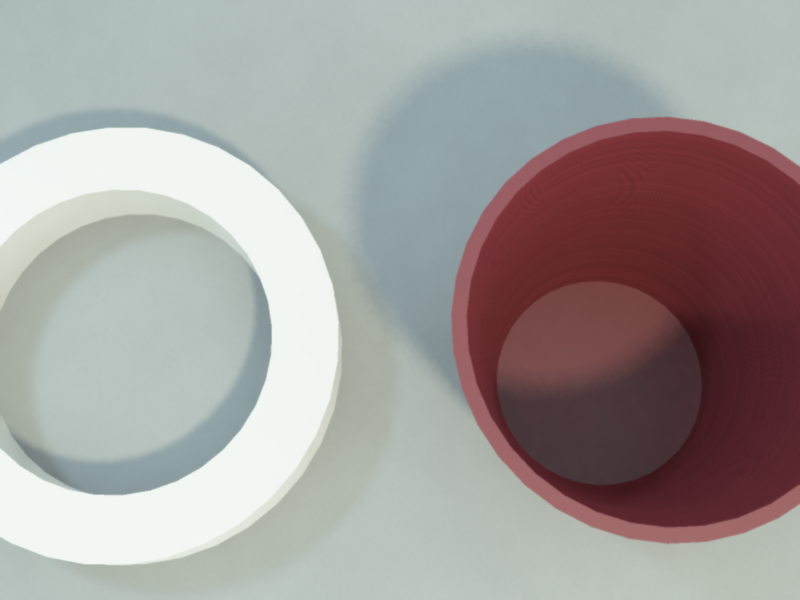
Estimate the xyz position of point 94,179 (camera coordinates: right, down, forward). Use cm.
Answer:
(-7.7, -3.0, 33.0)

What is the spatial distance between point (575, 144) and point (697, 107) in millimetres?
109

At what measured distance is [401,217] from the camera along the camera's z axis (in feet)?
1.158

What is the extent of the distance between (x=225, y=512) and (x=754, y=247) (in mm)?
137

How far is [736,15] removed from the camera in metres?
0.365

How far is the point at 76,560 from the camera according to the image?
0.312 m

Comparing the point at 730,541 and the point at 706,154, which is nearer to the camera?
the point at 706,154

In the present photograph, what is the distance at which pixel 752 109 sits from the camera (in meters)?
0.360

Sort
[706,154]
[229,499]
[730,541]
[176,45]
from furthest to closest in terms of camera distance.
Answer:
[176,45], [730,541], [229,499], [706,154]

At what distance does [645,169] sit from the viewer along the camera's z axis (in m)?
0.281

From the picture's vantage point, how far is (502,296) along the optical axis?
30.8 centimetres

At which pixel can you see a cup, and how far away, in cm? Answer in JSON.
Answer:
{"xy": [641, 329], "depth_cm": 34.3}

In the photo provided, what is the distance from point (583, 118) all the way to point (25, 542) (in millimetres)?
181

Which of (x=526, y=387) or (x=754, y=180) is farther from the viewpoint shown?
(x=526, y=387)

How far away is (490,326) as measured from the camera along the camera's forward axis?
0.307m

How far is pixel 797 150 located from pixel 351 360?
0.439 feet

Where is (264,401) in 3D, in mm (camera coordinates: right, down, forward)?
(-33, 25, 319)

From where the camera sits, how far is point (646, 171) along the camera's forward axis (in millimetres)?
282
